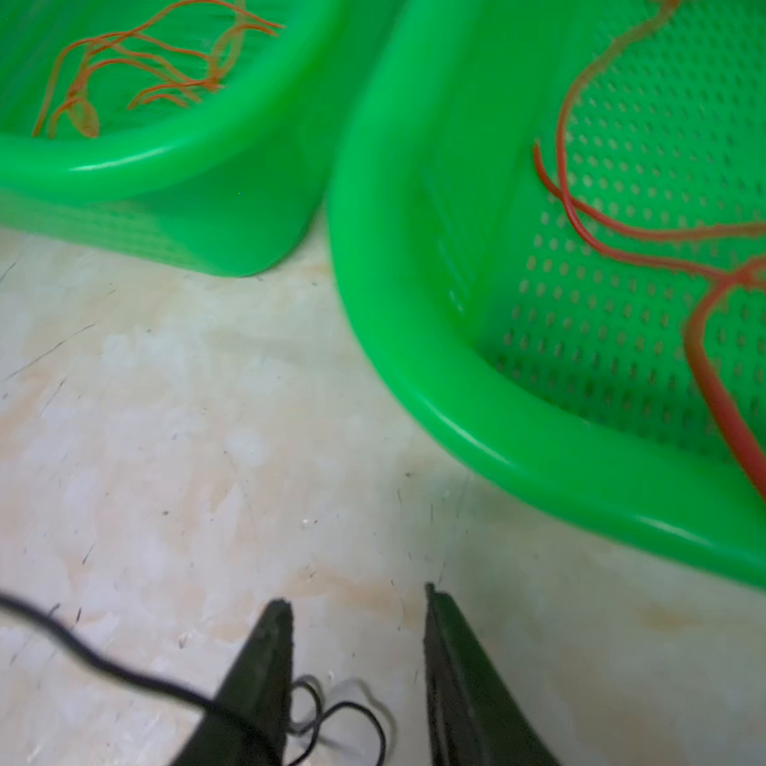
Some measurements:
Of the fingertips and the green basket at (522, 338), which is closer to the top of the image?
The green basket at (522, 338)
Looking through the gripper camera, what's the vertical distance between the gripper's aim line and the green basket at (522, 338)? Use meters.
Up by 0.024 m
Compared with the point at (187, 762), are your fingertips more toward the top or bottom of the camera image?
Top
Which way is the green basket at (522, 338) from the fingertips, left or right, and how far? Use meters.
Right by 0.066 m
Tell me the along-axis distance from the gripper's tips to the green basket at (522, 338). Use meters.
0.105 m
